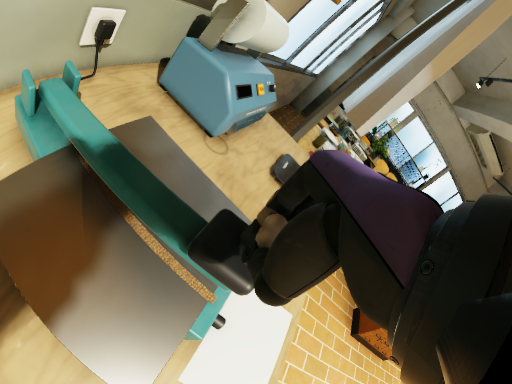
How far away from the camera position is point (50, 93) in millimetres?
169

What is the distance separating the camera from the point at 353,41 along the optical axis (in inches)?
136.01

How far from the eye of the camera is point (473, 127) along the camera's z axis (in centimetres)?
325.0

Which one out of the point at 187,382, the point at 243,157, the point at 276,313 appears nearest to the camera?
the point at 187,382

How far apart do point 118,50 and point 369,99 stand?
3.517 ft

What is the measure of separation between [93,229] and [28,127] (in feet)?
0.568

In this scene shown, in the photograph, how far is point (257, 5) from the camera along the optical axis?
35.9 cm

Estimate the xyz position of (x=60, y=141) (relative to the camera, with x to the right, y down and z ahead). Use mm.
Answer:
(-246, -64, 197)

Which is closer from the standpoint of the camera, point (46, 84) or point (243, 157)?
point (46, 84)

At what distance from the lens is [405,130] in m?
4.446

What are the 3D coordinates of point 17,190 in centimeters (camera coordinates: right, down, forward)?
(-24.8, -0.2, 13.4)

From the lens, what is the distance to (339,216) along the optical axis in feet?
0.256

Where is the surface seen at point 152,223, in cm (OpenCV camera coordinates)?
(-8.7, 2.6, 17.1)

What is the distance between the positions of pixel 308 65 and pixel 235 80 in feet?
8.710

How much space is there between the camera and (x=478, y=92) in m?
2.604

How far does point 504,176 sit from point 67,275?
24.401 ft

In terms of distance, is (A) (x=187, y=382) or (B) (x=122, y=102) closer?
(A) (x=187, y=382)

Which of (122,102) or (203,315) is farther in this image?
(122,102)

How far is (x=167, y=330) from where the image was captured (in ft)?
0.589

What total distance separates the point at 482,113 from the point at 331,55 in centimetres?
306.3

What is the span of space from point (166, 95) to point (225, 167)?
240mm

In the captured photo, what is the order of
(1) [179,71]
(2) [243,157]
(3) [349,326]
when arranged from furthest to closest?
(3) [349,326]
(2) [243,157]
(1) [179,71]

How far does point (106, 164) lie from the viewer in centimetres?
17.0
